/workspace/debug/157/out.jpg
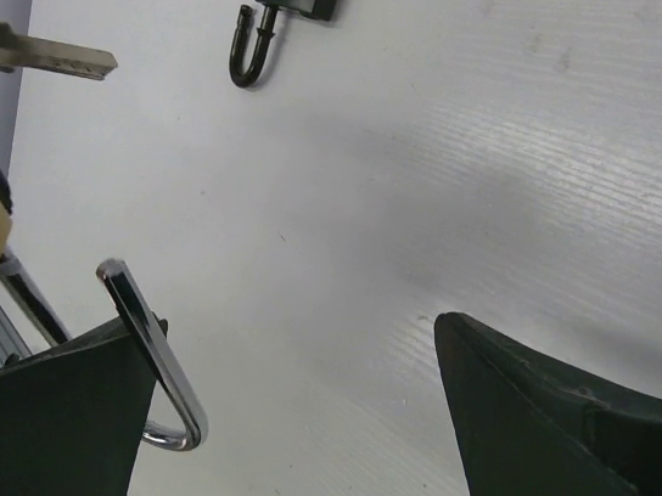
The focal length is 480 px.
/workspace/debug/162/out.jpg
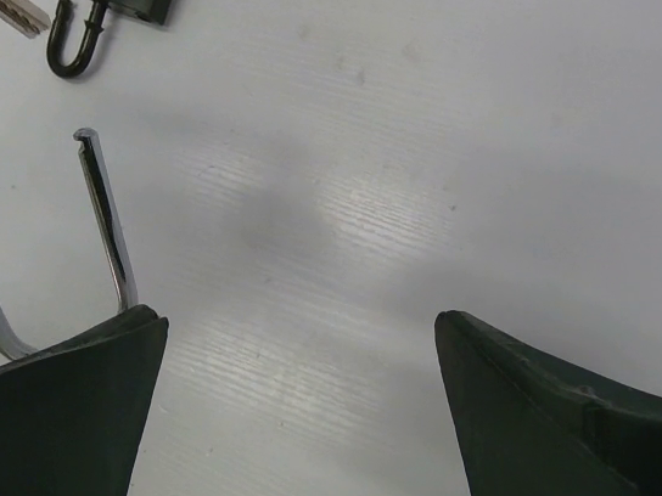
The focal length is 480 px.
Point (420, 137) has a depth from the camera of 28.0 cm.
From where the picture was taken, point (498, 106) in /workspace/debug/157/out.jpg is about 22.7 cm away.
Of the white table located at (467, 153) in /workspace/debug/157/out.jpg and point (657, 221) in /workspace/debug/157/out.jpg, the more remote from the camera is the white table located at (467, 153) in /workspace/debug/157/out.jpg.
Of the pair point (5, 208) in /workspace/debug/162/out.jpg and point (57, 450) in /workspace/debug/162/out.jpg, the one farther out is point (5, 208) in /workspace/debug/162/out.jpg.
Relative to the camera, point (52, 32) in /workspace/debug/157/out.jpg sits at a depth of 53.3 cm.
